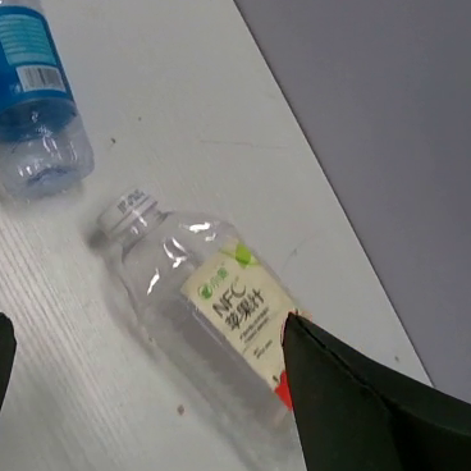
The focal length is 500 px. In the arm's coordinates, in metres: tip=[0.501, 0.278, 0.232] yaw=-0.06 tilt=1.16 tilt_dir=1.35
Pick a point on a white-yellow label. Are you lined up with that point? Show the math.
White-yellow label: pixel (233, 291)
Going straight down, the gripper lands at: (50, 363)
Error right in the picture ≈ 0.096 m
Error up in the picture ≈ 0.042 m
Picture right, in the arm's axes = (cos(yaw), sin(yaw)) = (cos(-0.06), sin(-0.06)) = (0.998, -0.060)
Picture up, in the arm's axes = (-sin(yaw), cos(yaw)) = (0.060, 0.998)
Move = error right · picture right + error up · picture up = 0.096 · (0.998, -0.060) + 0.042 · (0.060, 0.998) = (0.098, 0.036) m
New position = tip + move = (0.501, 0.278) + (0.098, 0.036) = (0.599, 0.314) m
Distance to move = √(0.098² + 0.036²) = 0.104 m
Lined up (within 0.02 m)? 0.104 ≥ 0.02, so no
